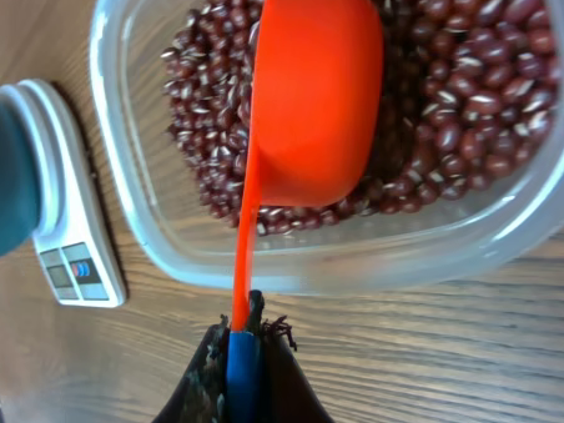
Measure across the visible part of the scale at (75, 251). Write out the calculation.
Physical size ~ 21.1 cm
Edge pixels: (25, 80), (91, 306)
Size in pixels = sqrt((91 - 25)**2 + (306 - 80)**2) = 235 px
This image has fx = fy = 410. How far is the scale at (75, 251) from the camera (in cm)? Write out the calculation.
Distance from the camera = focal length * physical size / size in pixels = 410 * 21.1 / 235 = 36.8 cm
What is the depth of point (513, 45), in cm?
9.5
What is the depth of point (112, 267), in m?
0.34
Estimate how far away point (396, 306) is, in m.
0.17
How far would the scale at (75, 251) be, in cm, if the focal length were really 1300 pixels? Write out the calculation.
Distance from the camera = focal length * physical size / size in pixels = 1300 * 21.1 / 235 = 116.7 cm
